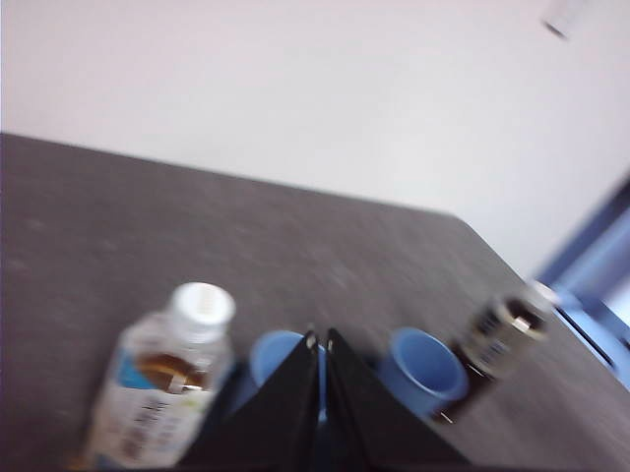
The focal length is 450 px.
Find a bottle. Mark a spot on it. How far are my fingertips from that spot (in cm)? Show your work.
Where the fingertips would meet: pixel (326, 344), depth ≈ 12.3 cm
Bottle: pixel (510, 324), depth ≈ 49.0 cm
Forward = object depth − fingertip depth = 49.0 − 12.3 = 36.7 cm
Right of the fingertips ≈ 20.4 cm
Down from the fingertips ≈ 6.7 cm
Distance = √(forward² + right² + down²) = √(36.7² + 20.4² + 6.7²) = 42.5 cm
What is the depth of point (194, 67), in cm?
67.8
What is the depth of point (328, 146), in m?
0.884
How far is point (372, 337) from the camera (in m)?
0.640
